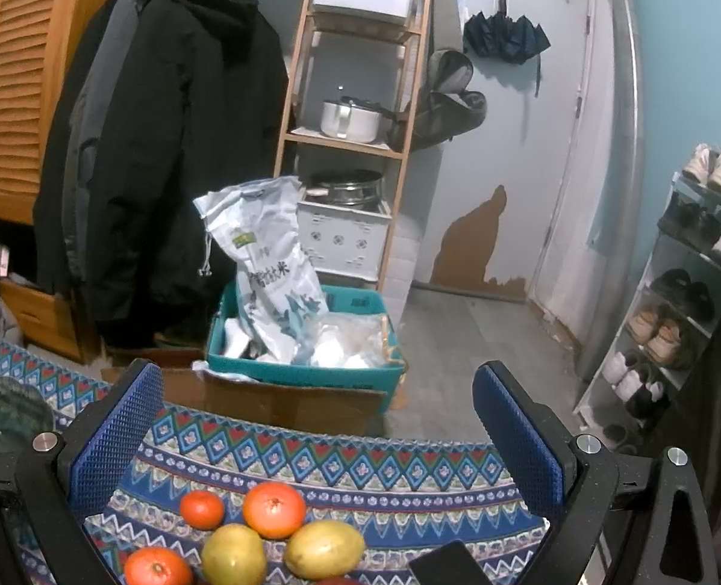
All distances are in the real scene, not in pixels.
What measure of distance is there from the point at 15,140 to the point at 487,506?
3.891ft

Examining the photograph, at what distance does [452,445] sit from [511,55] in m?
1.499

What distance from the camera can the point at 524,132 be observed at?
1.506m

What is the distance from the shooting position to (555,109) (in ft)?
4.767

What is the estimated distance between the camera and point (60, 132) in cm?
51.8

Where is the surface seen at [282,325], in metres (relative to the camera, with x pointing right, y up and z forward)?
(-0.147, -0.063, 0.694)

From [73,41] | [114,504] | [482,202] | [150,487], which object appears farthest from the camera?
[482,202]

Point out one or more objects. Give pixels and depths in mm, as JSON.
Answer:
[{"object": "teal bin", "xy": [305, 352], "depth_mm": 673}, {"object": "patterned cloth", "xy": [396, 466], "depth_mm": 437}]

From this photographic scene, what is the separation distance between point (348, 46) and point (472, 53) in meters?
0.740

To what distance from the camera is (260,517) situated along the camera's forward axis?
12.36 inches

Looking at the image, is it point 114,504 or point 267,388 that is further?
point 267,388

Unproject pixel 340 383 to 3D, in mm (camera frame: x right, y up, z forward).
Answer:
(-33, -160, 643)

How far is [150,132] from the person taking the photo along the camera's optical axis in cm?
54.2

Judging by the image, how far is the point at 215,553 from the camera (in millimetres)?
256

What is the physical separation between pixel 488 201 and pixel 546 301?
61.6 centimetres

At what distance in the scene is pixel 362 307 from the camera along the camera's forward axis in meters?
0.873

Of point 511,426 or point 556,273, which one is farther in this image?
point 556,273

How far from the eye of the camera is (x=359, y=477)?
421mm
